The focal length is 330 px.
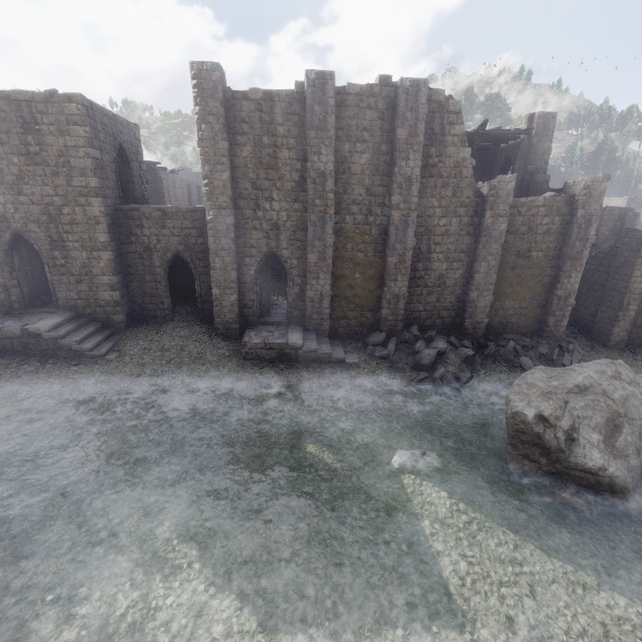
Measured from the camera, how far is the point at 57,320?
15.6m

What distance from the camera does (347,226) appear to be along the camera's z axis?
16886 mm

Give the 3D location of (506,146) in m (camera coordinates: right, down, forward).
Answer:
(13.28, -12.48, 23.20)

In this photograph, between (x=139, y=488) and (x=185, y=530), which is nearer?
(x=185, y=530)

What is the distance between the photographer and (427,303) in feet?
61.4

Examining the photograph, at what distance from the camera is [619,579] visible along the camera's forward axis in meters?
8.46

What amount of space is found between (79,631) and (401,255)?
17.2 m

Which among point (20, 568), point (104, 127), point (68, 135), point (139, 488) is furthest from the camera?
point (104, 127)

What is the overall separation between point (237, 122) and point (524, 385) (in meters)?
16.5

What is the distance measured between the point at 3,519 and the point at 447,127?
72.1ft

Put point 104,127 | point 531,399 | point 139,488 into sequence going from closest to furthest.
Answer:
point 139,488
point 531,399
point 104,127

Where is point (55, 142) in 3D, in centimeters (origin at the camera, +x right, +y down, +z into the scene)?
(-1180, -792, 1446)

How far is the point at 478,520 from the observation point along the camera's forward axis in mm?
9855

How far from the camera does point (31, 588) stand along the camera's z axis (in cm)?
740

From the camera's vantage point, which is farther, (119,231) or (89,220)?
(119,231)

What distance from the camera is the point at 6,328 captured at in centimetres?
1464

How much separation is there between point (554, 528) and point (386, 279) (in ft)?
39.7

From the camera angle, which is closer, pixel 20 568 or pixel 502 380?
pixel 20 568

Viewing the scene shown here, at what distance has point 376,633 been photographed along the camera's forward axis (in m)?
7.06

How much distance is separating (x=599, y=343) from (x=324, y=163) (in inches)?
823

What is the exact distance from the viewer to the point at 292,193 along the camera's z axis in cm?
1623

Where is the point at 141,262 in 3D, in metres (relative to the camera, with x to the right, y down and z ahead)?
(-9.67, -3.15, 17.57)

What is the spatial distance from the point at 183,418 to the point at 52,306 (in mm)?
10785
